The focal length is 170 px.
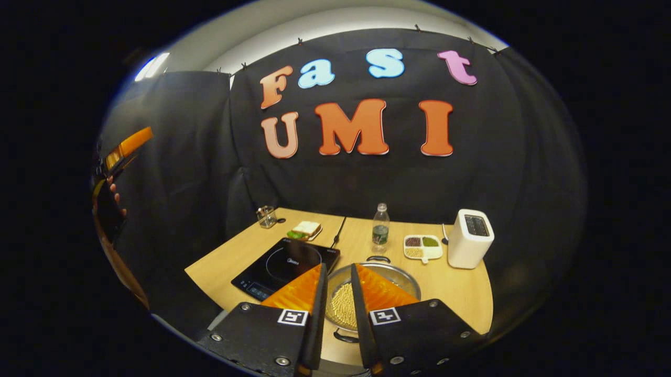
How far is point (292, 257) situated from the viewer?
529mm

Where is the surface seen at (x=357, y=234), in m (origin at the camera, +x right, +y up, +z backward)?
(0.097, -0.221, -0.760)

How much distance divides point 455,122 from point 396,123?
0.961 ft

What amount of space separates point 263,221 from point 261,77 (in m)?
1.032

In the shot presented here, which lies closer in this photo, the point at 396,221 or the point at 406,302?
the point at 406,302

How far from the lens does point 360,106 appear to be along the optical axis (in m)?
0.700

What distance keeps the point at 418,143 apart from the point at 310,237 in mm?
697

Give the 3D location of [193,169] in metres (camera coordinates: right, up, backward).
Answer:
(-0.916, 0.166, -0.776)

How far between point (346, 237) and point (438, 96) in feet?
2.853

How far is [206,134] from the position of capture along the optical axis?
80.4 cm

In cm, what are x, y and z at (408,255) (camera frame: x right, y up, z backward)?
(27.3, -26.9, -55.4)

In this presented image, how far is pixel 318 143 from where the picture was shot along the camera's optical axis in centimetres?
85.7

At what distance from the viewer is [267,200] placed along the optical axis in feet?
3.820

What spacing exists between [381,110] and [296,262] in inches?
31.41

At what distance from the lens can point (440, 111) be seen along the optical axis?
1.875 ft

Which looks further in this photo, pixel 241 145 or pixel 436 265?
pixel 241 145

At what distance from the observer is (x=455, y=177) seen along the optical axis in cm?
67.6

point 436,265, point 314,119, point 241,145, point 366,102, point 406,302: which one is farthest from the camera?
point 241,145

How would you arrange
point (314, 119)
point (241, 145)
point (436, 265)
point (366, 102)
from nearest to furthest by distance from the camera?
point (436, 265) < point (366, 102) < point (314, 119) < point (241, 145)

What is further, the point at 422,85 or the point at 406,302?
the point at 422,85

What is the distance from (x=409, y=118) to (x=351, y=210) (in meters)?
0.649

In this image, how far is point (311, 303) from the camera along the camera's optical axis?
0.266ft

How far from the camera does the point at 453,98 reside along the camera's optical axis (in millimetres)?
510
